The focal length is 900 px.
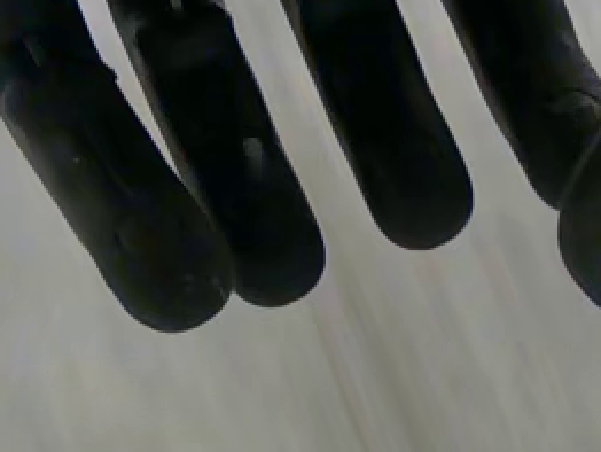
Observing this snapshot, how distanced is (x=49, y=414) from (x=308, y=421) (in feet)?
0.525

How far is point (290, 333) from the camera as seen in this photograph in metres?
0.605

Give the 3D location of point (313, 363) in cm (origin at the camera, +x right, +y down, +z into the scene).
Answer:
(0.9, 9.2, 60.1)

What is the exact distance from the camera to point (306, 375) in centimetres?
59.8

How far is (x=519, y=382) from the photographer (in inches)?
24.18

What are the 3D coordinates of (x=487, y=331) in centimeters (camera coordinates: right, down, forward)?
(13.2, 7.4, 62.2)

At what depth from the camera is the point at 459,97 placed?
0.676m

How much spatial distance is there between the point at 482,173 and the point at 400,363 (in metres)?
0.157

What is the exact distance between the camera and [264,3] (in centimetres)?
67.9

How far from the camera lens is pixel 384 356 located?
0.608 m

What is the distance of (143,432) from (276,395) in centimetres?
8.6

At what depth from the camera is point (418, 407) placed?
601 millimetres

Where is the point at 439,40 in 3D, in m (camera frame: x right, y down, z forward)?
(0.106, -0.140, 0.688)

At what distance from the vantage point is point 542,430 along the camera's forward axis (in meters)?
0.605

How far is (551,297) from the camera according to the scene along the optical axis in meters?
0.637
